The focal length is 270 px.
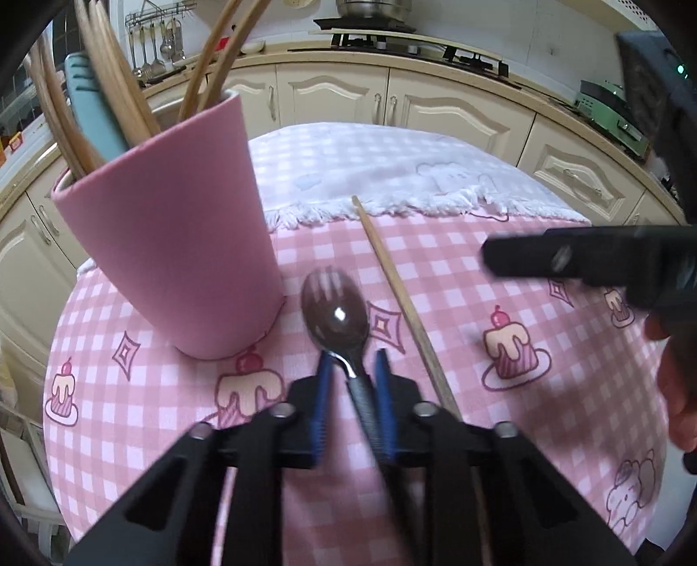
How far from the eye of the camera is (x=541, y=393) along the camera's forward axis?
11.7 centimetres

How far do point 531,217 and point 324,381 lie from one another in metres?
0.242

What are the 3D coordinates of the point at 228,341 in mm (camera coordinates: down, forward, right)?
(24, 117, -59)

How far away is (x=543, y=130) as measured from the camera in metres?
0.460

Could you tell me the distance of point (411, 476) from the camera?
9.6 cm

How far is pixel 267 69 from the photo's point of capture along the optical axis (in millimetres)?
659

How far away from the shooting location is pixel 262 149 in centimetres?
26.1

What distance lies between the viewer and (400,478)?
0.096 m

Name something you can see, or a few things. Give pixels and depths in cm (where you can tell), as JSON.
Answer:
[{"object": "metal spork", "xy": [335, 315], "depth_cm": 13.3}, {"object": "white fringed towel", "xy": [392, 174], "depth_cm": 22.8}, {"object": "pink cup", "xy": [174, 234], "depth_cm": 6.6}, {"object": "light blue utensil", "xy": [94, 113]}]

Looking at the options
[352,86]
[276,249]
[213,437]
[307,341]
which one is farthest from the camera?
[352,86]

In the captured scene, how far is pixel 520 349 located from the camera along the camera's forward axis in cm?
13.4

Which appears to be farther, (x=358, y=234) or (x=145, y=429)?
(x=358, y=234)

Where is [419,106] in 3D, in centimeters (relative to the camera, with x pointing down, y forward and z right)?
(-50.8, 59.4, 18.7)

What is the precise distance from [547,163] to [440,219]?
633 millimetres

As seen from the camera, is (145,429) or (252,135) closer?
(145,429)

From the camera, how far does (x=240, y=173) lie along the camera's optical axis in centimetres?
8.0

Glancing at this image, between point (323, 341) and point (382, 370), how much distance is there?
36mm

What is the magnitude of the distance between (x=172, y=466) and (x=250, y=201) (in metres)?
0.094
